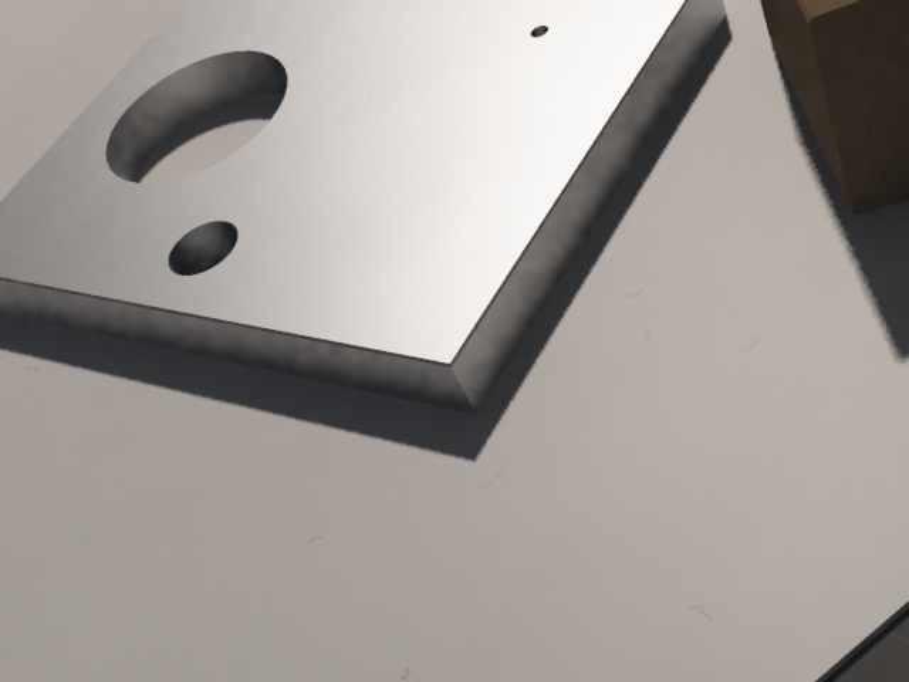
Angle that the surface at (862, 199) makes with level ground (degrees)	90
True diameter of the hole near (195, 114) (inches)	2
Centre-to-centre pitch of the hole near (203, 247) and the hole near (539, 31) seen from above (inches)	4
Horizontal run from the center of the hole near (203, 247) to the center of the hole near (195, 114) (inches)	2
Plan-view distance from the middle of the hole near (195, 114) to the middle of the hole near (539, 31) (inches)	4
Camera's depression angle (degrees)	41
